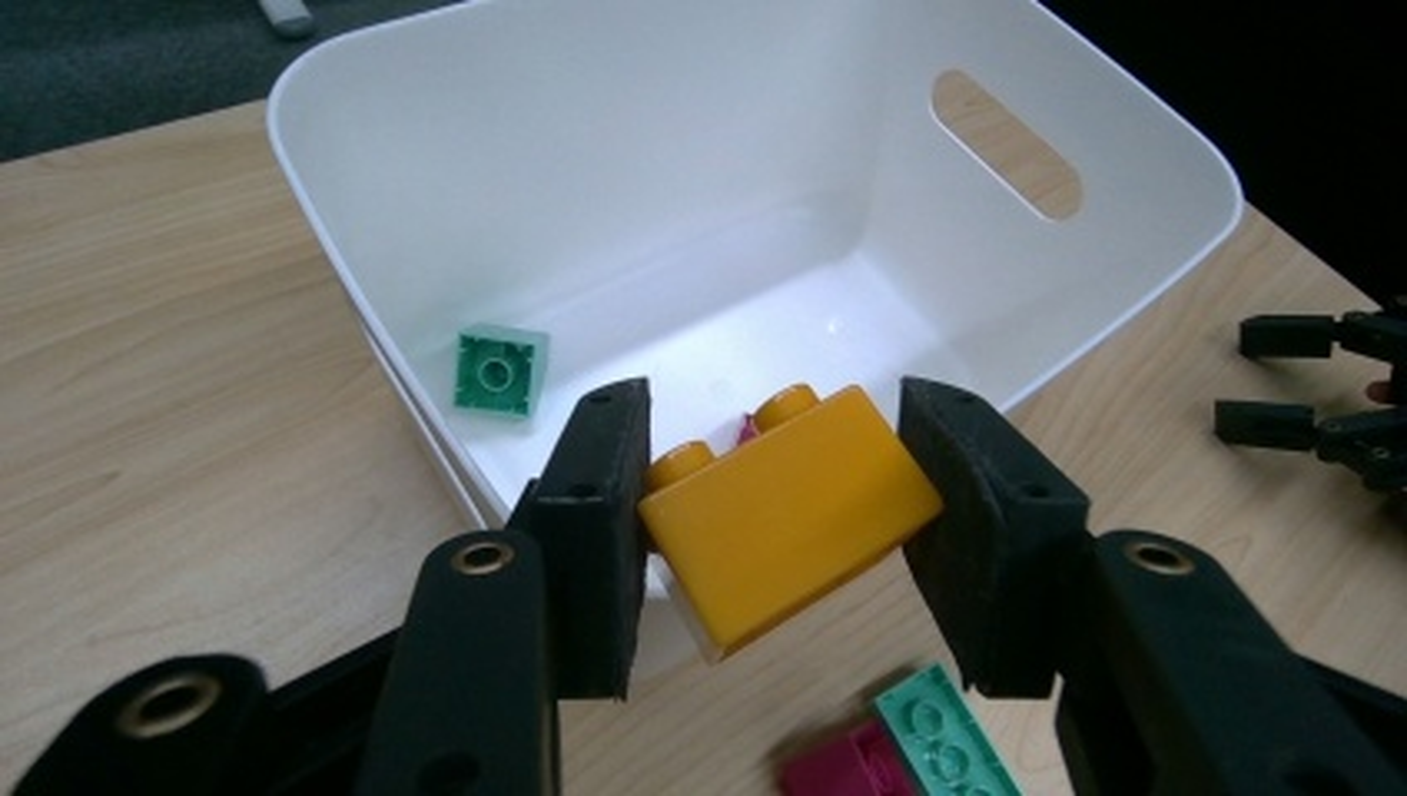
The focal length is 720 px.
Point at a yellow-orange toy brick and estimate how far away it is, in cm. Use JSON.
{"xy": [791, 512], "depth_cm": 8.8}
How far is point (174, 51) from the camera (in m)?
1.201
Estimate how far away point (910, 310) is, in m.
0.366
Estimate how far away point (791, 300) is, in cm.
36.0
